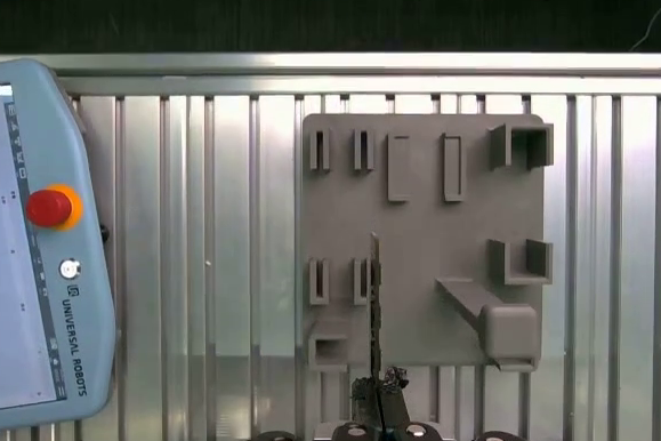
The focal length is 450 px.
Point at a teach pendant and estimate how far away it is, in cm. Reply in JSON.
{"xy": [29, 272], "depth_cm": 36.4}
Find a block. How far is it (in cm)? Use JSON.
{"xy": [509, 330], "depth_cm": 25.1}
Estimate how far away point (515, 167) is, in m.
0.386
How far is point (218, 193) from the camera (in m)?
0.395
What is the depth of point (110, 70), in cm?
39.1
